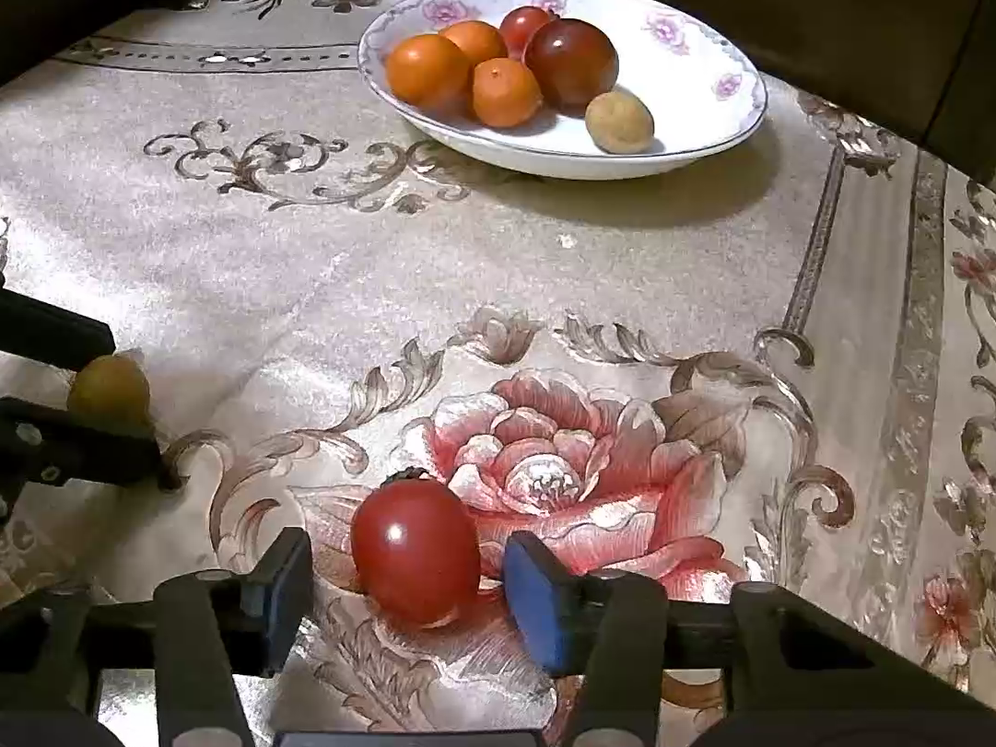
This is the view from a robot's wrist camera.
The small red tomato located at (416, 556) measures 25 millimetres across.
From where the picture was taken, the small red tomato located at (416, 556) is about 131 millimetres away.
